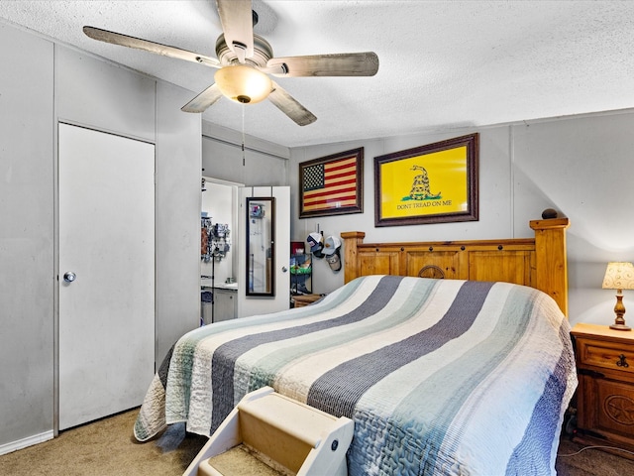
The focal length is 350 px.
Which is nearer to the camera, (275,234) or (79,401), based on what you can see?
(79,401)

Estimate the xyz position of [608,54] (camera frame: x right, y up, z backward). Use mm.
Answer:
(1665, 1049, -1977)

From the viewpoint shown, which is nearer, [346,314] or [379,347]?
[379,347]

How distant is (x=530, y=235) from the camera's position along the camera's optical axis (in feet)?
9.11

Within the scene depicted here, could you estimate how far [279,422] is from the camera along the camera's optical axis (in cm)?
121

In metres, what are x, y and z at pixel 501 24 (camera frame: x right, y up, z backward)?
(0.95, 1.10, -1.78)

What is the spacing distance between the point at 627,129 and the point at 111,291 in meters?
3.78

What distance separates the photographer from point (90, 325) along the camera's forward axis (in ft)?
7.52

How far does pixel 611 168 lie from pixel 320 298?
2458 millimetres

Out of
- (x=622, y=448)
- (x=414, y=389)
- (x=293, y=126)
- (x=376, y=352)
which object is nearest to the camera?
(x=414, y=389)

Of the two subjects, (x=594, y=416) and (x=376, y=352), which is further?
(x=594, y=416)

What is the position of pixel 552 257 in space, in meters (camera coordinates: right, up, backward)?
(1.67, -0.14, -2.46)

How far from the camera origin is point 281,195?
4000 millimetres

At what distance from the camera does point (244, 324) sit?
2123 mm

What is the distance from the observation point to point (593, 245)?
8.25 feet

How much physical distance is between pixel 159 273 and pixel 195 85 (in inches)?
58.3

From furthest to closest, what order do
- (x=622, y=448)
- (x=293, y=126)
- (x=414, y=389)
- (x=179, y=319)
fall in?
(x=293, y=126)
(x=179, y=319)
(x=622, y=448)
(x=414, y=389)

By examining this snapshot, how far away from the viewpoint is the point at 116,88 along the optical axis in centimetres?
244

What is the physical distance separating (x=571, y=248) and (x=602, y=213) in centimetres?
31

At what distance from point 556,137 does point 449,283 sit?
55.8 inches

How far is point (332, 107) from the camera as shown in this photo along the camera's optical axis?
2.94 meters

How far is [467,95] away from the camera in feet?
8.42

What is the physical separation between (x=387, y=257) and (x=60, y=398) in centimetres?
266
